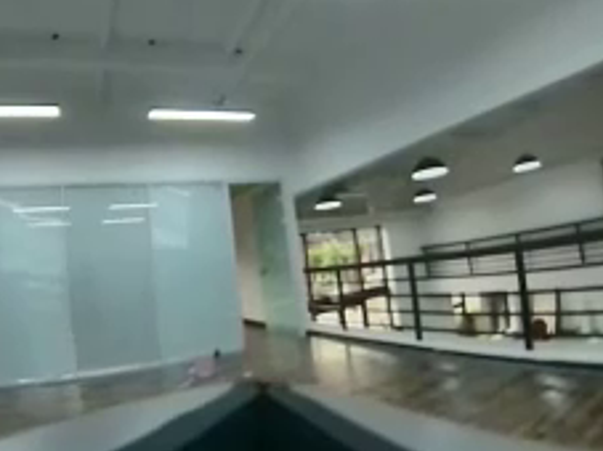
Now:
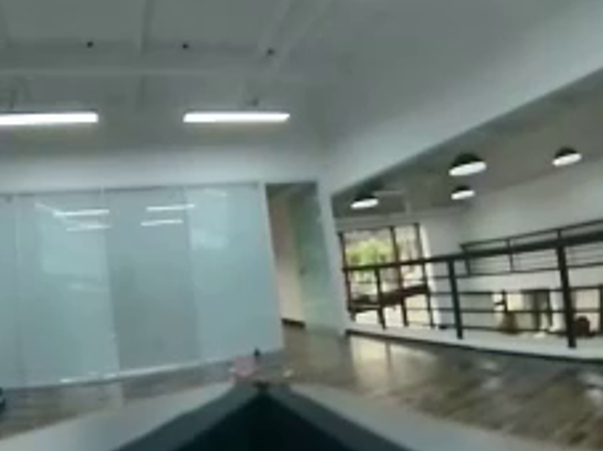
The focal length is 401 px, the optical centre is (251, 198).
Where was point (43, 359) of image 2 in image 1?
[0, 359]
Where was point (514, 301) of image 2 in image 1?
[472, 303]
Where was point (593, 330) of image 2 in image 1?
[550, 332]
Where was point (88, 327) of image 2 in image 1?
[47, 327]
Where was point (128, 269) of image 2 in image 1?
[88, 267]
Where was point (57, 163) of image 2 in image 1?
[17, 157]
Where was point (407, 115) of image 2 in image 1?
[372, 118]
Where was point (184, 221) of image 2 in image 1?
[146, 220]
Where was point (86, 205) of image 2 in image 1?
[46, 201]
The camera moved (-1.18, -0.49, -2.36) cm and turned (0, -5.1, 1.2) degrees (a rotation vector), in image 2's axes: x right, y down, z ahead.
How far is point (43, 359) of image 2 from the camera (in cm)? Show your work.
Same point in image 1: (0, 359)
Lens distortion: too large to triangulate
Depth ≈ 391.0 cm
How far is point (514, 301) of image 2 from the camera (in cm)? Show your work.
Same point in image 1: (472, 303)
Lens distortion: too large to triangulate
Depth ≈ 378.1 cm
